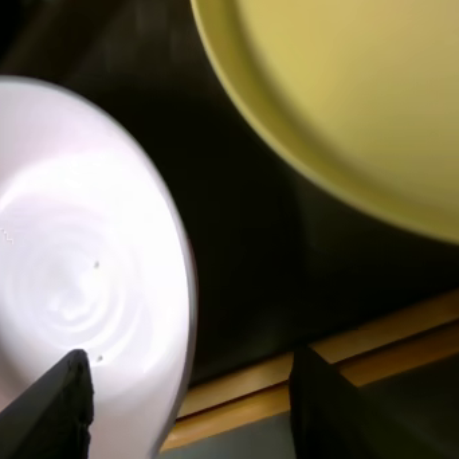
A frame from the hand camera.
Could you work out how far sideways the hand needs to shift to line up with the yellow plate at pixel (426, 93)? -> 71 millimeters to the right
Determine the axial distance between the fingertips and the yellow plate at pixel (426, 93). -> approximately 60 millimeters
